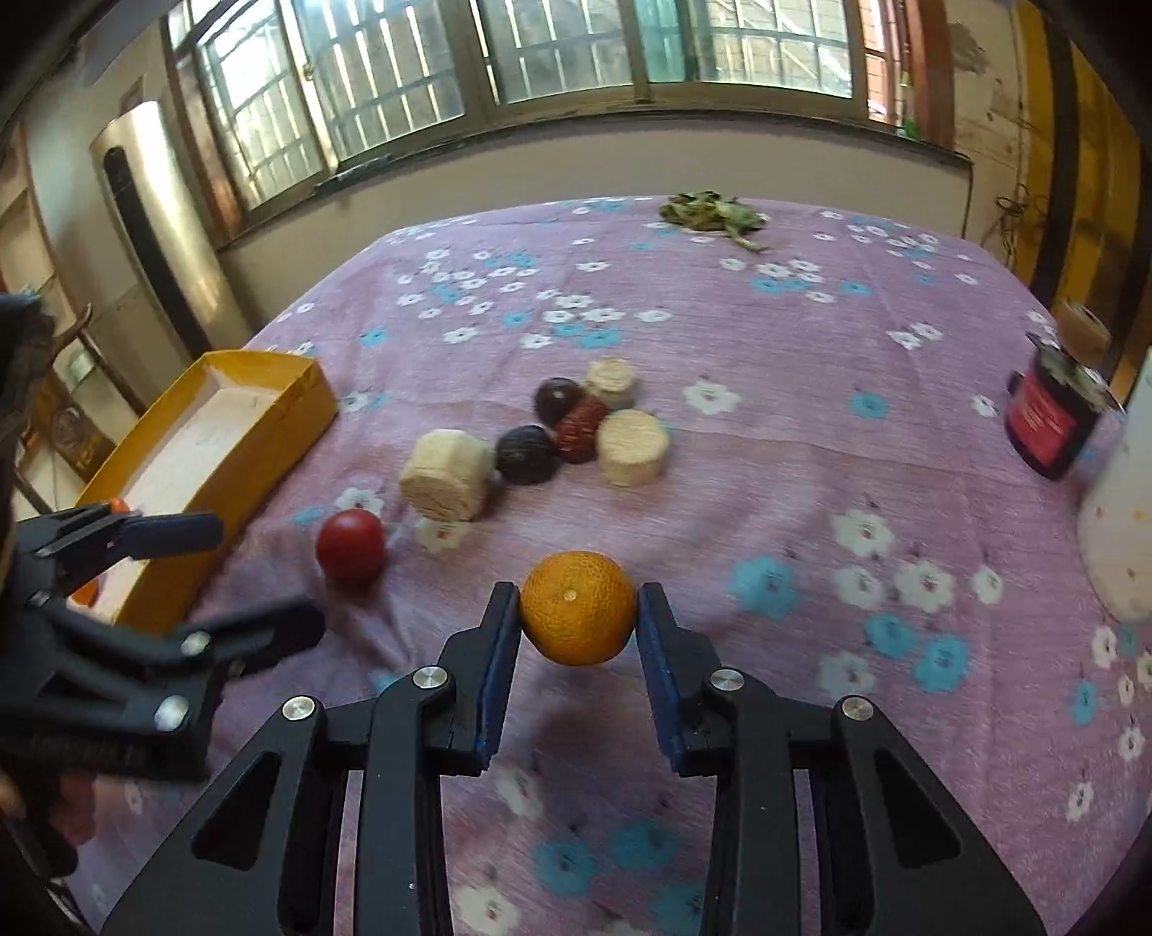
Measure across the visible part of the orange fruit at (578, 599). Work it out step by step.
Physical size ≈ 3.0 cm
Endpoints: (578, 551), (578, 665)
Size in the image = 665 - 551 = 114 px
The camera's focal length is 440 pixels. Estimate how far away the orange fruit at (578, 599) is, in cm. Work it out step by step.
Depth = focal length * physical size / size in the image = 440 * 3.0 / 114 = 11.6 cm
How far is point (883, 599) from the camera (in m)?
0.13
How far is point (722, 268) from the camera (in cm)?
30.7
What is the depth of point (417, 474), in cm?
16.3
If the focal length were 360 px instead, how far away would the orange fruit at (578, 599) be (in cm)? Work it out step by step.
Depth = focal length * physical size / size in the image = 360 * 3.0 / 114 = 9.5 cm
